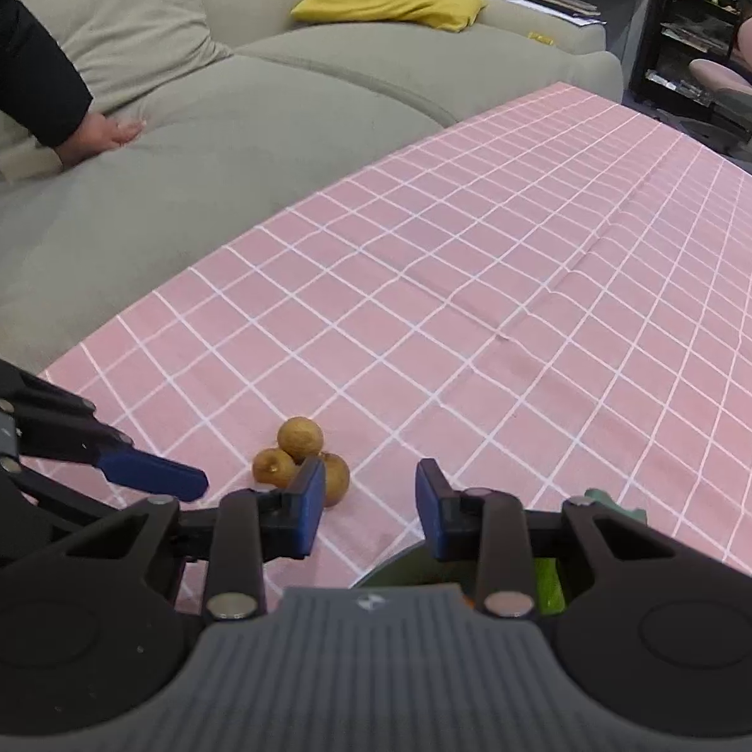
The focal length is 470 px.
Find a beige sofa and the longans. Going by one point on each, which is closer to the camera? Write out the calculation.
Beige sofa: pixel (266, 141), depth ≈ 53.6 cm
Longans: pixel (300, 437), depth ≈ 25.9 cm
Depths: 25.9 < 53.6
Answer: longans
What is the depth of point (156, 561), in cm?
6.7
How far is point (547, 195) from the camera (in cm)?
46.7
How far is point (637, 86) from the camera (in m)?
1.86
